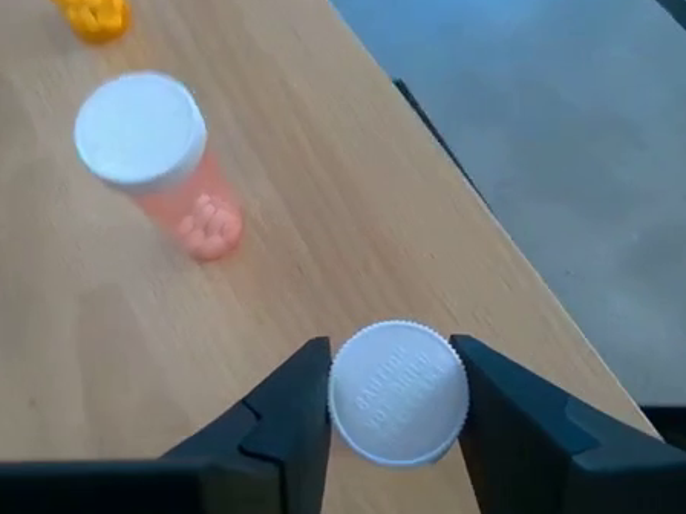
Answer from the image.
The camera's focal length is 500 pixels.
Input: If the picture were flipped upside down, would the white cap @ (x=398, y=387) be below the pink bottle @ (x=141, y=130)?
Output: no
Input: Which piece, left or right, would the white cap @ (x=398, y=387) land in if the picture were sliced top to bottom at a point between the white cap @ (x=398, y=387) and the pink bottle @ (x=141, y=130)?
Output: right
